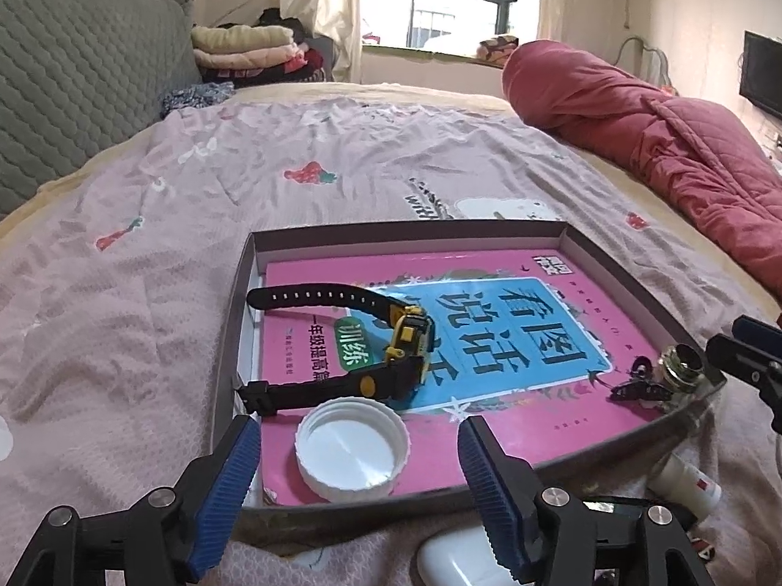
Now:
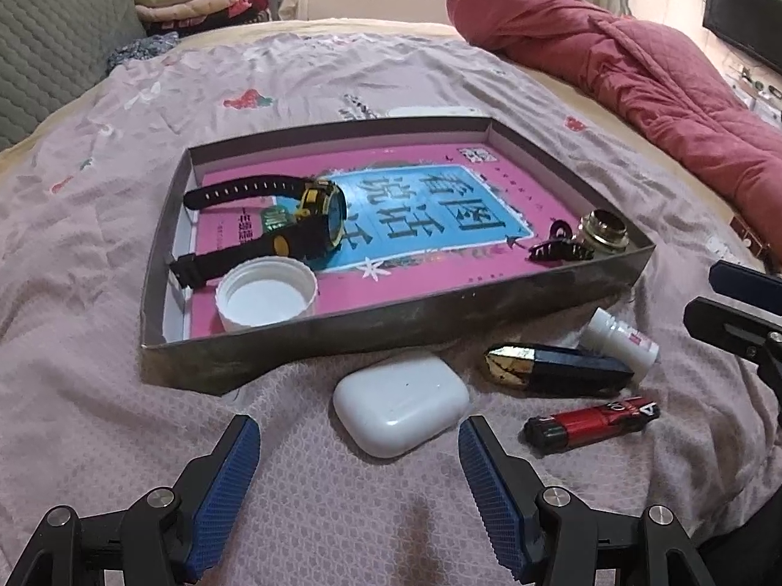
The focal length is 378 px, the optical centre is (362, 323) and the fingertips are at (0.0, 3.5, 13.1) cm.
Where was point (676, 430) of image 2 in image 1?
[727, 571]
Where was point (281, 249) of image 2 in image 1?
[367, 388]
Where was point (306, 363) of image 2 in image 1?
[397, 528]
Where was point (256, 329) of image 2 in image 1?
[348, 501]
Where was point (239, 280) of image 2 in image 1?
[320, 420]
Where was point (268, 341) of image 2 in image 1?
[362, 513]
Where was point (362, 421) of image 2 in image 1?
out of view
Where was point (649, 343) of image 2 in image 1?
[713, 487]
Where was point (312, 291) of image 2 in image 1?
[404, 448]
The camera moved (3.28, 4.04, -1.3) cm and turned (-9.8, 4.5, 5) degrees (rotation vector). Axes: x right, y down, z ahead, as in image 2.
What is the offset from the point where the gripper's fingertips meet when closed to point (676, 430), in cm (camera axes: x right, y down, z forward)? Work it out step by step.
Same point in image 1: (727, 571)
Lens distortion: too large to triangulate
Estimated depth ≈ 13.7 cm
Right of the camera ≈ 16.0 cm
Down from the camera ≈ 5.5 cm
Offset = (right, down, depth) − fingertips = (16.0, 5.5, 13.7) − (0.0, 3.5, 13.1) = (16.0, 2.0, 0.6) cm
Would closing now pinch that exact spot? no
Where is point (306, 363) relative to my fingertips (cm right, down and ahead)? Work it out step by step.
Same point in image 1: (397, 528)
Lens distortion: too large to triangulate
Estimated depth ≈ 16.2 cm
Right of the camera = (x − centre x) × depth ÷ focal length = (306 − 362) × 16.2 ÷ 378 = -2.4 cm
Down from the camera = (y − centre y) × depth ÷ focal length = (363 − 323) × 16.2 ÷ 378 = 1.7 cm
Offset = (right, down, depth) − fingertips = (-2.4, 1.7, 16.2) − (0.0, 3.5, 13.1) = (-2.4, -1.8, 3.1) cm
Would closing now pinch that exact spot? no
